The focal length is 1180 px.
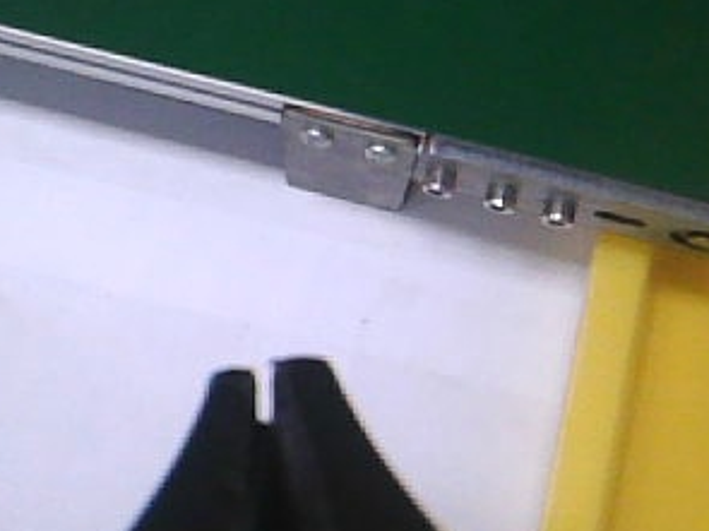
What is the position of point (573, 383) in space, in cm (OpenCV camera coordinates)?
(5.4, 2.9, 30.4)

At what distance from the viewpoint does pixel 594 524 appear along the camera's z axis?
298mm

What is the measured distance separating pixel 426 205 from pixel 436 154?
68mm

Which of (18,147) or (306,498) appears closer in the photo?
(306,498)

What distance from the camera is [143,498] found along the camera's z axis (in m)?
0.326

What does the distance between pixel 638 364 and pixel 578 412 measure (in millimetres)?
40

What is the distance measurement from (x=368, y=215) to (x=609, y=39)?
0.297 ft

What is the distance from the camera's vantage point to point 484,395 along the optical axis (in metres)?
0.334

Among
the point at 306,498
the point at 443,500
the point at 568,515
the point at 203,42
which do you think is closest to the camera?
the point at 306,498

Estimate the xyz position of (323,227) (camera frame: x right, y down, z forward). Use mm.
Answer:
(-9, -11, 340)

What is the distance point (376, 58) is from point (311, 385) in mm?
178

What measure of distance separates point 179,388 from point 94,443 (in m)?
0.027

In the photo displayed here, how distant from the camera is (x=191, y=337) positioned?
333 mm

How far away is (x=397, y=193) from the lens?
0.316 m

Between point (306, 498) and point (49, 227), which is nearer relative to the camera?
point (306, 498)

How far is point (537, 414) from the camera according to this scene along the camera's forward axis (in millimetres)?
333

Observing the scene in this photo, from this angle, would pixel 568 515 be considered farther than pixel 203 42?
Yes

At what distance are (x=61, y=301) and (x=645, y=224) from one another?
0.524 feet

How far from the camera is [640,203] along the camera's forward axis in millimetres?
273

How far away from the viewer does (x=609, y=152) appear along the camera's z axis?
0.275 m

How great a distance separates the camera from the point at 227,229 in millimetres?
339

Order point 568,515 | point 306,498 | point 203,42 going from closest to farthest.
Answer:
1. point 306,498
2. point 203,42
3. point 568,515

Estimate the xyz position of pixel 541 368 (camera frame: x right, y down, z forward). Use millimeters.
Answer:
(51, 28, 336)
